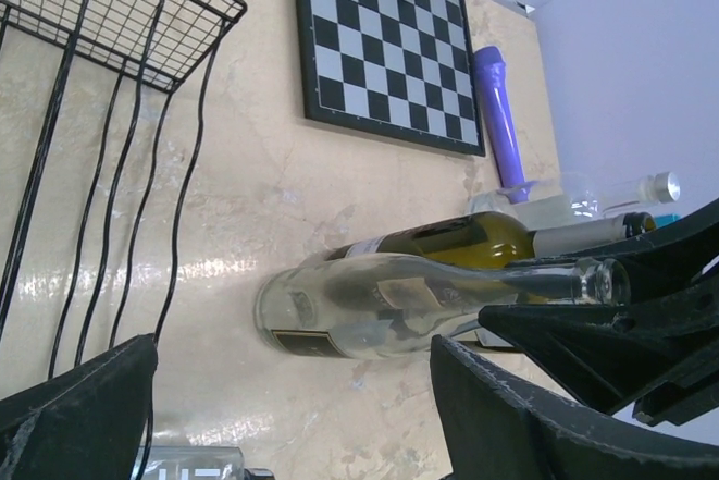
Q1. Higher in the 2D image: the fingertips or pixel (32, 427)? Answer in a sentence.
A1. The fingertips are higher in the 2D image.

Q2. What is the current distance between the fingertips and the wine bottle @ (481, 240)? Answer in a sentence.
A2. The fingertips are 24.4 cm from the wine bottle @ (481, 240).

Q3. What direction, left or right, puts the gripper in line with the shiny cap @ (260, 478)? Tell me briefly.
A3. Left, judging by the image.

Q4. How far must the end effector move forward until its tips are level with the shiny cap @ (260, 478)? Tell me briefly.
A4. 3.6 cm.

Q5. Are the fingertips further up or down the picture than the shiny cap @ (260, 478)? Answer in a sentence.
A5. The fingertips are further up in the picture.

